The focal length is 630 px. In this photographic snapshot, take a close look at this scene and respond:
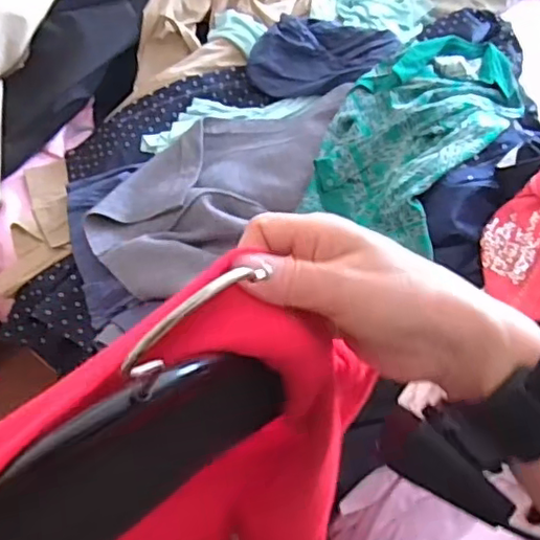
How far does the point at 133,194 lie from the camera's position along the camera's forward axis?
96.8 centimetres

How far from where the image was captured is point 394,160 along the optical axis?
0.89m

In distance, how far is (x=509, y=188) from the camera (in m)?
0.83

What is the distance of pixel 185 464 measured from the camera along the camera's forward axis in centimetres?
33.7

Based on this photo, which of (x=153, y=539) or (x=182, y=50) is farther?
(x=182, y=50)

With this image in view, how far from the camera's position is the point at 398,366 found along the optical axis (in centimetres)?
29.9

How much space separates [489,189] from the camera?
0.83m

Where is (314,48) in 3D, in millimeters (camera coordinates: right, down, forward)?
(78, -388, 1086)

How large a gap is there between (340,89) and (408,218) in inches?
11.07

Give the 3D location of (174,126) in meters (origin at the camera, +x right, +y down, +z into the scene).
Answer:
(-0.160, -0.242, 1.057)

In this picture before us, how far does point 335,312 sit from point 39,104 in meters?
0.92

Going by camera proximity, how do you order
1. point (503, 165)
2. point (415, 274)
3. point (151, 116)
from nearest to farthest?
point (415, 274) → point (503, 165) → point (151, 116)

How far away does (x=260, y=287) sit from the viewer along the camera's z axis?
29.1 cm

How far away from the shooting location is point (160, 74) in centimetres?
111.8

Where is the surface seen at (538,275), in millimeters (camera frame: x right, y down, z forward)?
(335, 7, 778)

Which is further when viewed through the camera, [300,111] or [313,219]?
[300,111]

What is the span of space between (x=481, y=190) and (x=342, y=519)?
44.9 cm

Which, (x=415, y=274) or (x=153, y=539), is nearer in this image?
(x=415, y=274)

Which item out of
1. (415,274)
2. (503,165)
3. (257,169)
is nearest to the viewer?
(415,274)

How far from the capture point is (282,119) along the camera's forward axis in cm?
102.7

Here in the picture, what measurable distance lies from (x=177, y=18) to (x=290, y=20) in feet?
0.68

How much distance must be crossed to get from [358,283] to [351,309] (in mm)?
13

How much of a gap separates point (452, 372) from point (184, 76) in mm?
928
